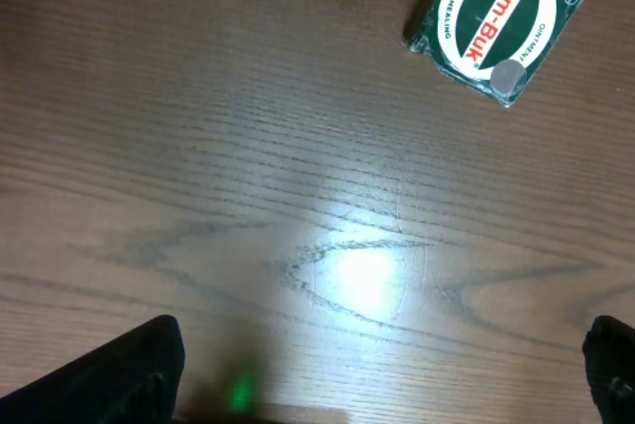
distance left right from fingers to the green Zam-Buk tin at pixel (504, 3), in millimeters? 56 millimeters right, more or less.
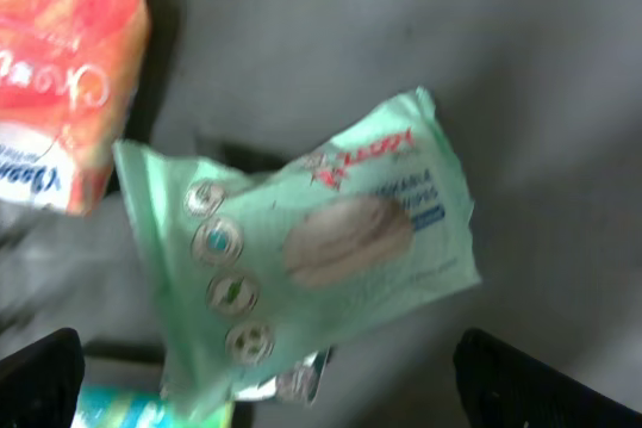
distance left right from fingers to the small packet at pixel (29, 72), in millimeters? 69 millimeters left, more or less.
